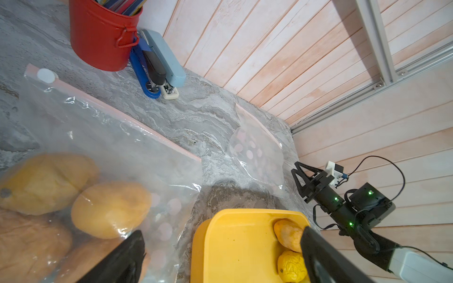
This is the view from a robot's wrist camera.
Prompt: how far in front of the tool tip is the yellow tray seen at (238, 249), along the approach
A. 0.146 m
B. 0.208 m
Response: A

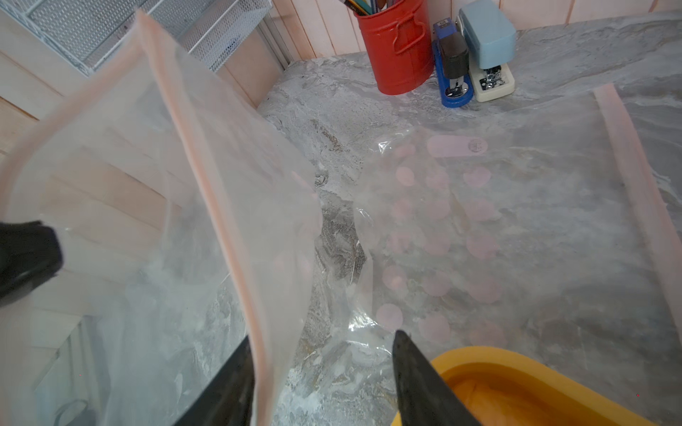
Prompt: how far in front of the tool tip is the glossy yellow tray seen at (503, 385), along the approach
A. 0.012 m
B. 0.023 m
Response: B

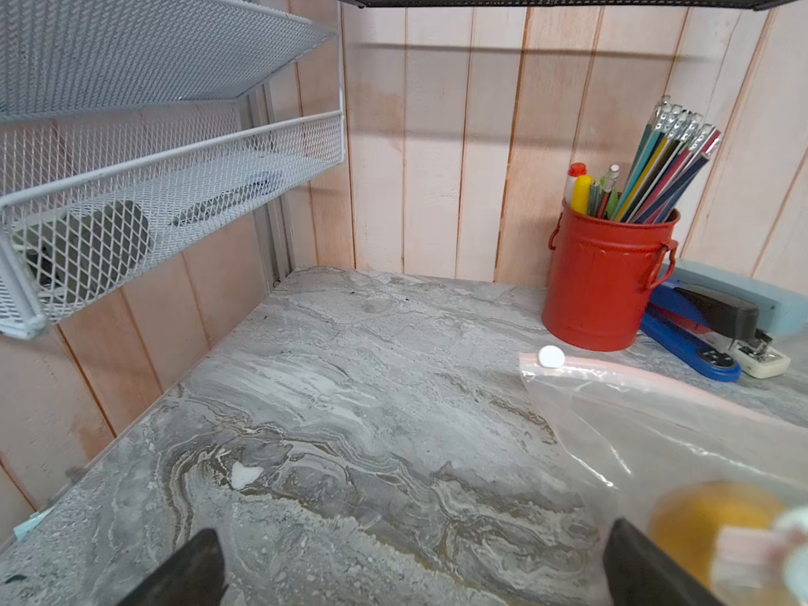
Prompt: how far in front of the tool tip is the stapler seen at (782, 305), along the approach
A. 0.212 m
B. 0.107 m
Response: A

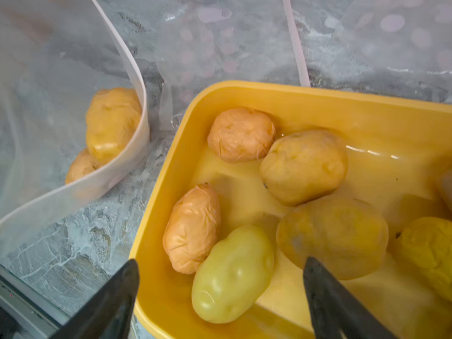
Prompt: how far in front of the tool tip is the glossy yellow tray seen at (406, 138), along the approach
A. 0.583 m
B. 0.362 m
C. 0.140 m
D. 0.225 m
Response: C

